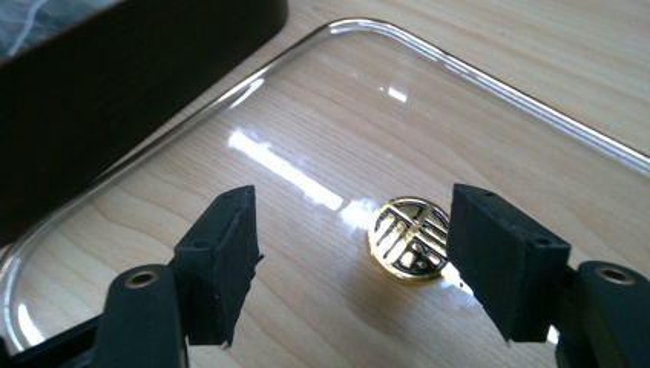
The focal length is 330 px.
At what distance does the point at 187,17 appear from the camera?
0.519 feet

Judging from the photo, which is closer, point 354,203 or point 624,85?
point 354,203

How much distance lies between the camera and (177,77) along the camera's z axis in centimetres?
17.1

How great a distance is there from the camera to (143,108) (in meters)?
0.163

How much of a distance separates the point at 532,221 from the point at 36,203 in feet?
0.604

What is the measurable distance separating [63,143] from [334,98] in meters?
0.131

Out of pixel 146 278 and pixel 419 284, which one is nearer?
pixel 146 278

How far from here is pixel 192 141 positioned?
17.4 cm

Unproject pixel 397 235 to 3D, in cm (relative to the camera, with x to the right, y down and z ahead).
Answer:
(3.3, 2.3, 15.0)

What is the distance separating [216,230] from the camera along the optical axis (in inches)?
2.89

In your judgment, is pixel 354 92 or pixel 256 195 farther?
pixel 354 92

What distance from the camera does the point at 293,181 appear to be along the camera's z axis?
0.535ft

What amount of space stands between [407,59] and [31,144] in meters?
0.197

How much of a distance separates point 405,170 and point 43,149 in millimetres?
158

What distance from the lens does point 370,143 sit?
0.176 meters

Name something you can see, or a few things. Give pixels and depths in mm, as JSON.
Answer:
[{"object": "lid", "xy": [230, 177], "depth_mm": 163}, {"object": "round gold knob", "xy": [411, 238], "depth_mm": 149}]

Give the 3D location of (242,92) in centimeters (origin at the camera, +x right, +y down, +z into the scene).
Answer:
(-4.7, -5.3, 19.3)

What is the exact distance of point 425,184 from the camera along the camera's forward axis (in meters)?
0.164
